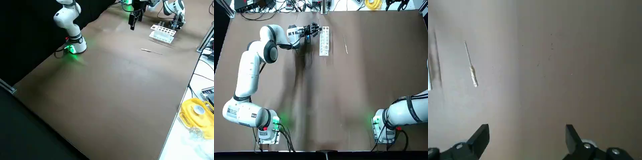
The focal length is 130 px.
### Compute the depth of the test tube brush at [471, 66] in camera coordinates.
~21.6 in

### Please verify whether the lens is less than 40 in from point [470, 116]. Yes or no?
yes

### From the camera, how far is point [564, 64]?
~20.9 in

